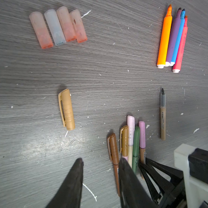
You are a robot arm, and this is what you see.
[INFO] the loose tan clipped plastic cap near column 67, row 109 lateral displacement from the jaws: 4.6cm left
[INFO] the loose tan clipped plastic cap near column 67, row 109 forward distance from tips along the gripper's pointing direction: 8.4cm
